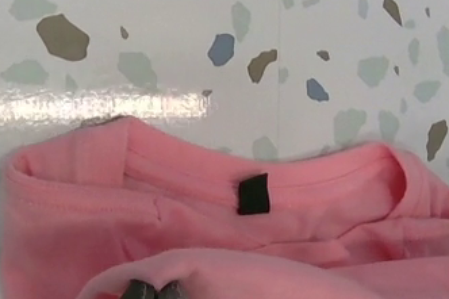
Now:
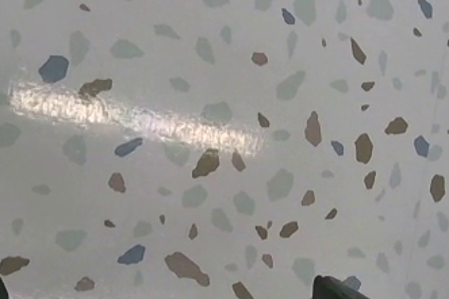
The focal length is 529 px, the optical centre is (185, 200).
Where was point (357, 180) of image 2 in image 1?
out of view
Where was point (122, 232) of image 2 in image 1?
out of view
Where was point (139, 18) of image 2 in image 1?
out of view
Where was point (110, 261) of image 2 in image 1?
out of view
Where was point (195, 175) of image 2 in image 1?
out of view
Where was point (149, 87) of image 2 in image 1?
out of view
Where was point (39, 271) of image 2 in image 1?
out of view
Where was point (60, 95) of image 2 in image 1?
out of view
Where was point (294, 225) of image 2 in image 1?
out of view
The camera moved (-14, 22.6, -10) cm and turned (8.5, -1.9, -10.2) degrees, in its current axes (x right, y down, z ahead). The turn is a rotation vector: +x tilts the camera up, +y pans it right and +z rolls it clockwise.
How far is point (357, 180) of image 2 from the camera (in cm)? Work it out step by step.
Match in image 1: out of view, so can't triangulate
Estimated depth ≈ 33.6 cm
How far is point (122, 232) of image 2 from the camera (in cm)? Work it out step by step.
Match in image 1: out of view, so can't triangulate
Estimated depth ≈ 28.0 cm
